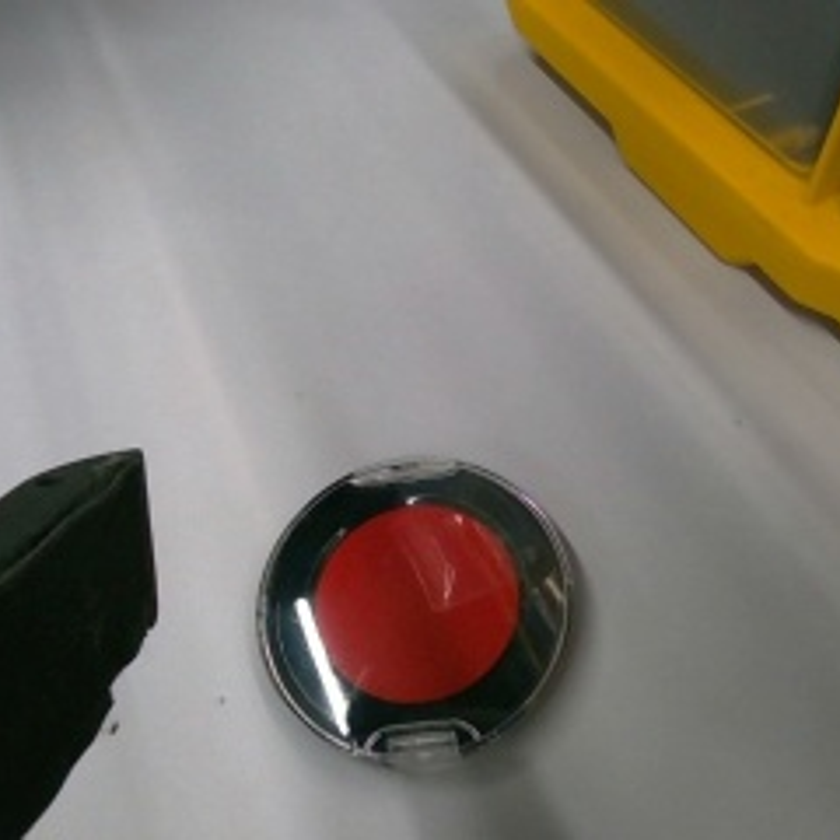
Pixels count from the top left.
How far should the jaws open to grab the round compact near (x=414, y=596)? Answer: 60 mm
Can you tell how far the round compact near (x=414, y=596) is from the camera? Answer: 149 mm
